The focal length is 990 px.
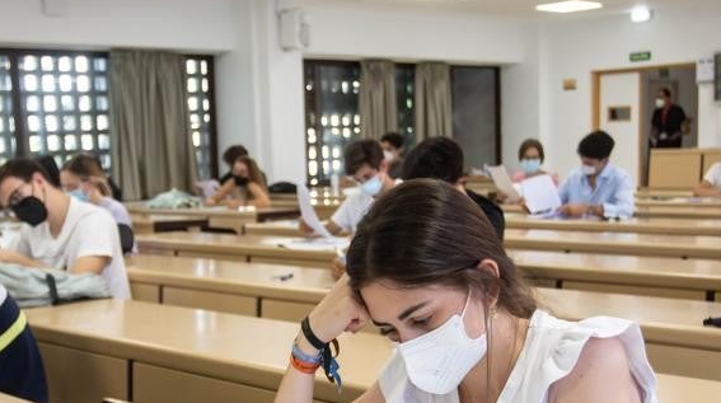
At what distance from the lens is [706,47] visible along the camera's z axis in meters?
12.7

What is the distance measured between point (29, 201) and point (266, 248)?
4.92 ft

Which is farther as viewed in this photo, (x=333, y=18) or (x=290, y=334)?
(x=333, y=18)

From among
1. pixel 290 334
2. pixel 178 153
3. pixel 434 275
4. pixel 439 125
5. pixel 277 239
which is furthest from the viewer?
pixel 439 125

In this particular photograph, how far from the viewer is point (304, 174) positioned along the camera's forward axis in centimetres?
1111

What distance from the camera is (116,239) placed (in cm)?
366

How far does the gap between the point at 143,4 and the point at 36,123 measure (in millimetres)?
1625

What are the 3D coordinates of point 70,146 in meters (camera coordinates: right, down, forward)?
(-2.97, -0.56, 9.96)

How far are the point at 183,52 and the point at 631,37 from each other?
6.17 metres

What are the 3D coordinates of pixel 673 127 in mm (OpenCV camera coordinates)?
(3913, -917, 12604)

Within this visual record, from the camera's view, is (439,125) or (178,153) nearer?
(178,153)

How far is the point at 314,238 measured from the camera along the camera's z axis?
5.31 metres

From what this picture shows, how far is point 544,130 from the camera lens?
46.3ft

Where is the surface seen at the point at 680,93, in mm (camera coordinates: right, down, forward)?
(4745, -1596, 14943)

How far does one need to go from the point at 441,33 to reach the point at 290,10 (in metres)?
2.88

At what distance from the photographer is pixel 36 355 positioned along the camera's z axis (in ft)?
7.84

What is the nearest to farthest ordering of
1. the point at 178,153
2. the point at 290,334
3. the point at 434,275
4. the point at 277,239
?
the point at 434,275, the point at 290,334, the point at 277,239, the point at 178,153

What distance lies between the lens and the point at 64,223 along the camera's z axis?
12.2ft

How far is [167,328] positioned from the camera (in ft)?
8.88

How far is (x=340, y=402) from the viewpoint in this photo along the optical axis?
2.09 meters

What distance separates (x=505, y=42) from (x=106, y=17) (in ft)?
19.7

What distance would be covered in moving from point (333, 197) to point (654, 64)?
20.6 feet

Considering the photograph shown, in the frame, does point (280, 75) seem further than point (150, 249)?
Yes
